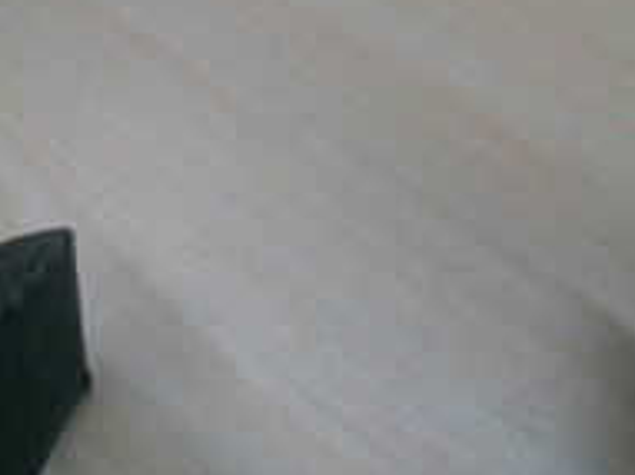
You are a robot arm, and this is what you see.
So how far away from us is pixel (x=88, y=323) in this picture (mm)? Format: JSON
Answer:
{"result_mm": 109}
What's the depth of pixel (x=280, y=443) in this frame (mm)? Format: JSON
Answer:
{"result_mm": 99}
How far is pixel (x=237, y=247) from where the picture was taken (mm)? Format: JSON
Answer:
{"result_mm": 115}
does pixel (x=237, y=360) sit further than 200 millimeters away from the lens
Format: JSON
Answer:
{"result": false}
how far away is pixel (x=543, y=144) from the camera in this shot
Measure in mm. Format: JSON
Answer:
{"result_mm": 127}
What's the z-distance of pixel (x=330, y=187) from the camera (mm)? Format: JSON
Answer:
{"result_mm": 122}
